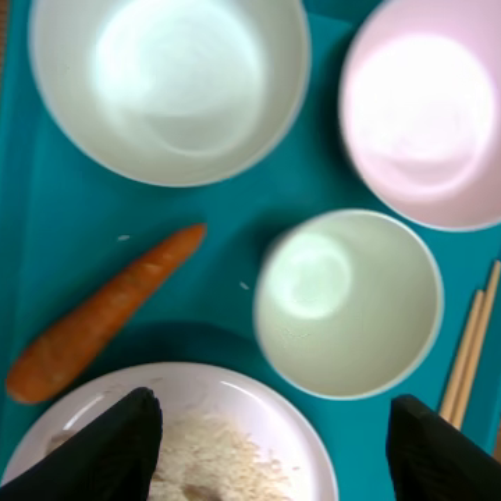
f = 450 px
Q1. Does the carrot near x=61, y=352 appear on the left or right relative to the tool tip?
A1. To reach the carrot near x=61, y=352, the hand has to go left.

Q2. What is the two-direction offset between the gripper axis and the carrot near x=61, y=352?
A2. The alignment correction needed for the carrot near x=61, y=352 in the tool frame is 10.6 cm to the left and 7.2 cm down.

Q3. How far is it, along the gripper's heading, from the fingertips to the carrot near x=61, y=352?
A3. The gripper's remaining advance to be level with the carrot near x=61, y=352 is 10.8 cm.

